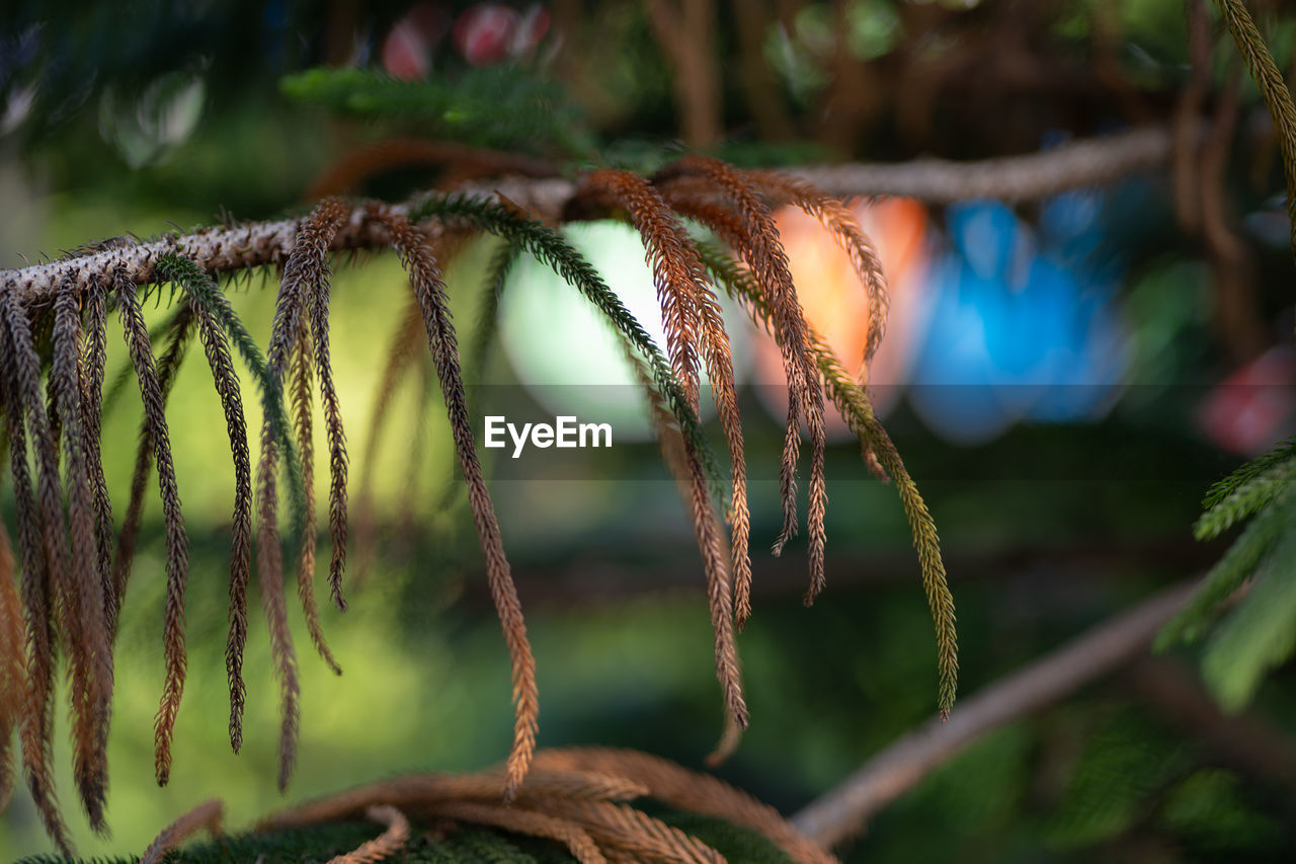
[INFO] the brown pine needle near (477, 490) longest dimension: 17.8 centimeters.
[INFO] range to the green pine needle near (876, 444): 32.8 centimeters.
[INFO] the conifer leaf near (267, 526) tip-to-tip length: 17.6 centimeters.
